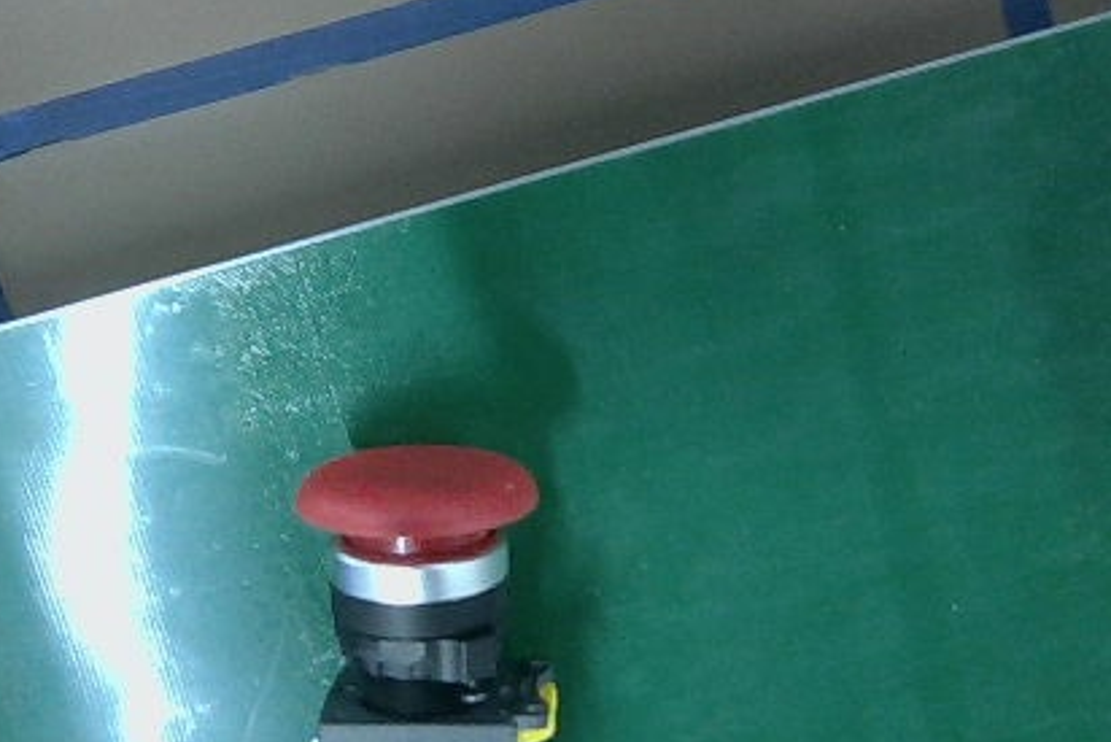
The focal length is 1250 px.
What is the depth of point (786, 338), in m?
0.217
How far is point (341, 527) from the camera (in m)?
0.201
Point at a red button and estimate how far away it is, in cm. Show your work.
Pixel: (405, 500)
Opposite edges: (297, 501), (537, 501)
Size in pixels = 537 - 297 = 240 px
Physical size: about 3.9 cm
Distance = focal length * physical size / size in pixels = 1250 * 3.9 / 240 = 20.3 cm
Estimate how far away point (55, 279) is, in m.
0.290
